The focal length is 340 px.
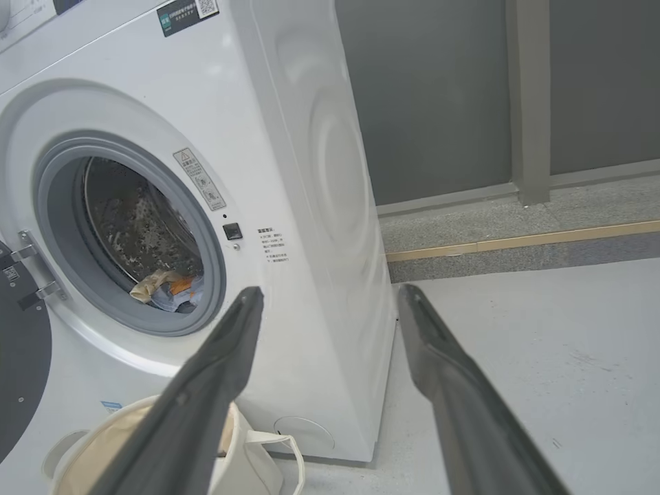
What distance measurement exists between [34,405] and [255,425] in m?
0.370

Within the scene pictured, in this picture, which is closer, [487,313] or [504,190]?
[487,313]

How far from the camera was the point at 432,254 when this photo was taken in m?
1.076

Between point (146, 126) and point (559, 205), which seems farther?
point (559, 205)

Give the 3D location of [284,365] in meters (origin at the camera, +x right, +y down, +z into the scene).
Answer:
(-0.071, 0.183, 0.520)

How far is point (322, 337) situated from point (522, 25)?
3.414 feet

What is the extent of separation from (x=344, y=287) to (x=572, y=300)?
68.3cm

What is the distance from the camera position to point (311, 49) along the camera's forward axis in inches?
19.90

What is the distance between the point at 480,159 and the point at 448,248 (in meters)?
0.375

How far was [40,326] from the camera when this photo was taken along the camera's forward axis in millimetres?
567

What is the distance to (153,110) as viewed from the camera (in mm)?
384

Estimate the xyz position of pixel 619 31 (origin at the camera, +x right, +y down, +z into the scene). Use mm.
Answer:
(853, -640, 944)

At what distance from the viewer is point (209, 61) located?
13.41 inches

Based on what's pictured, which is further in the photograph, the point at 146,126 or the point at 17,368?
the point at 17,368

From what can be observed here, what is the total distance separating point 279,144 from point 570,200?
111.8 cm

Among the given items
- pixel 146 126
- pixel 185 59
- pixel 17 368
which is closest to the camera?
pixel 185 59

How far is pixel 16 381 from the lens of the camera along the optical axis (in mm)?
522

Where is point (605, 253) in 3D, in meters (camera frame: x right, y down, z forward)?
(0.785, 0.017, 0.939)

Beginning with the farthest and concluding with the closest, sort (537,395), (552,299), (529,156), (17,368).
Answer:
(529,156) → (552,299) → (537,395) → (17,368)

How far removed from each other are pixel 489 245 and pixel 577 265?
255 millimetres

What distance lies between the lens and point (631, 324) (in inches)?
29.06

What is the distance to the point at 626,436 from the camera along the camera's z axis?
53.7 centimetres

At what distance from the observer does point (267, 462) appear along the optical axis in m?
0.560
